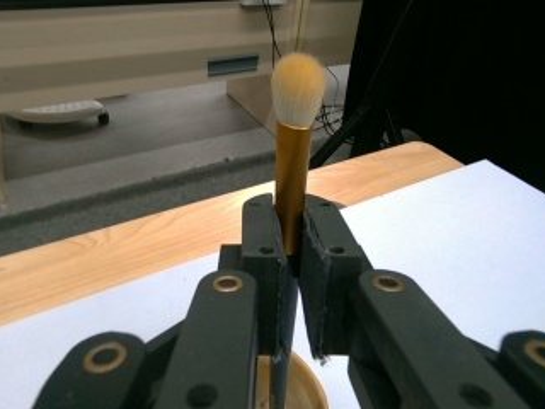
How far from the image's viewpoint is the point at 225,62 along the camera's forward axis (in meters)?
1.384

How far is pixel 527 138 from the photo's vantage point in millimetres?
1105

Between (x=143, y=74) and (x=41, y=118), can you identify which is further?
(x=41, y=118)

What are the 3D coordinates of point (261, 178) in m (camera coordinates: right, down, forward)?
(-0.047, -0.108, 1.512)

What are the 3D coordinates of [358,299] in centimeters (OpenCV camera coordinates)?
(1.6, 1.8, 7.2)

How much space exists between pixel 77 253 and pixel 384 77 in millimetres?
1266

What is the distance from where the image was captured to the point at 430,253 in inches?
14.65

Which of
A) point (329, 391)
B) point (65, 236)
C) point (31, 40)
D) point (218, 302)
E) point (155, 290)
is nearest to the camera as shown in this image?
point (218, 302)

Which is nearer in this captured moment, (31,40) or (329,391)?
(329,391)

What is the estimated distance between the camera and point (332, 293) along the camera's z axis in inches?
3.18

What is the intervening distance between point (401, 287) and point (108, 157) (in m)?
1.641

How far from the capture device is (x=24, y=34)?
3.370 feet

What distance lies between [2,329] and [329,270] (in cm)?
29.1

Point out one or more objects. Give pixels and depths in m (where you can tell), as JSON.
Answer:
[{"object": "cup", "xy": [295, 389]}, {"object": "makeup brush", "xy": [293, 161], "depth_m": 0.093}]

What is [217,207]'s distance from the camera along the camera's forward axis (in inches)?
16.67

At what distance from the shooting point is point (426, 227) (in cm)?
40.2

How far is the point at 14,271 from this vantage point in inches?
12.77

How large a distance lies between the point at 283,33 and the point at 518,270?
1.305 metres
